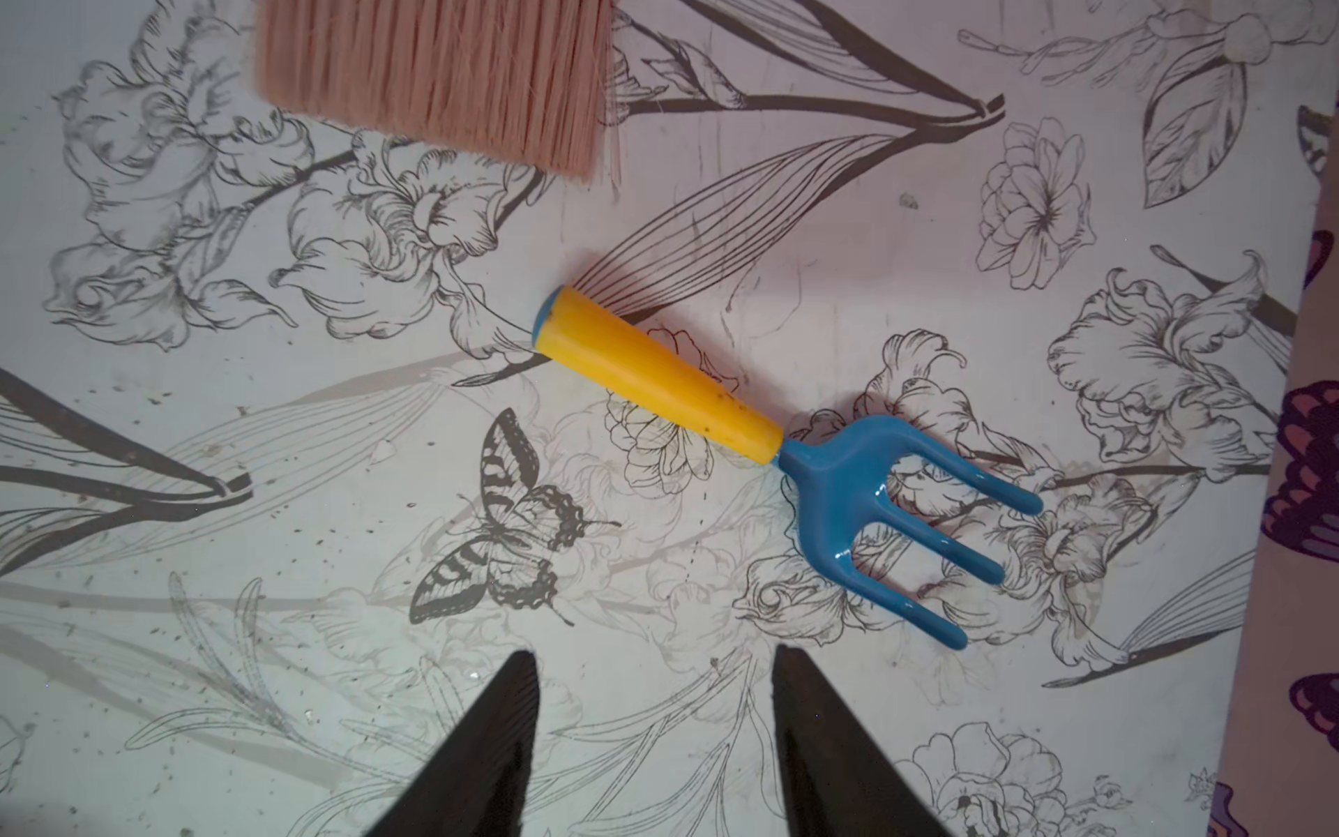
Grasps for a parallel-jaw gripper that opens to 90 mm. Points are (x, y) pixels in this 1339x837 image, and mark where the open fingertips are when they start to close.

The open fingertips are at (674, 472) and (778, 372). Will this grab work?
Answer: Yes

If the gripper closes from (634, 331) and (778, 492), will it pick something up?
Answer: No

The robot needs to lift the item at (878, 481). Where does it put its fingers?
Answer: [[757, 493], [805, 402]]

